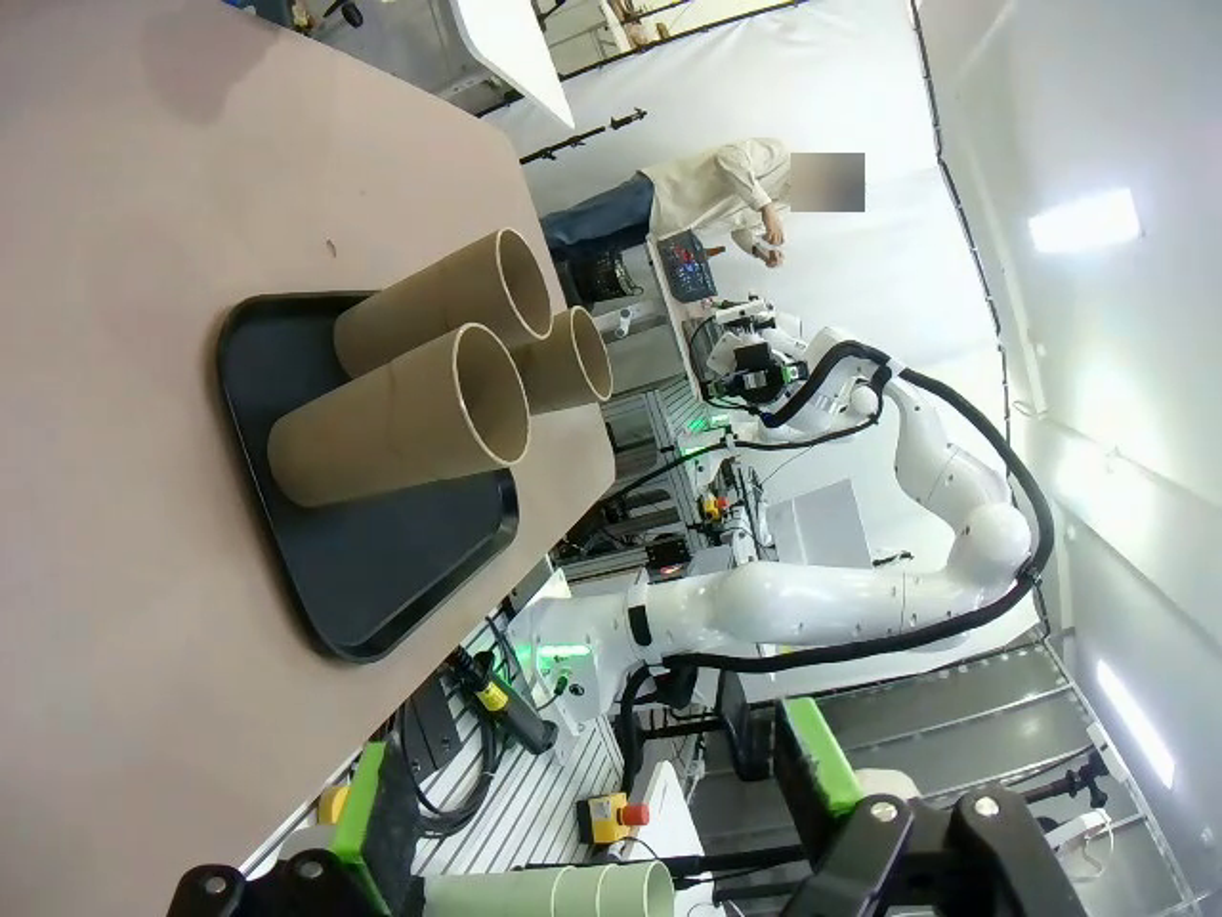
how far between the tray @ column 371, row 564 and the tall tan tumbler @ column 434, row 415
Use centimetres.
18.3 centimetres
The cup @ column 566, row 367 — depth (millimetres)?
558 millimetres
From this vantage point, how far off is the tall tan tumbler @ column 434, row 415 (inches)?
14.1 inches
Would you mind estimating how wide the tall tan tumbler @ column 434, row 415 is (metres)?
0.071 metres
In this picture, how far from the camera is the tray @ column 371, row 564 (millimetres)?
490 millimetres
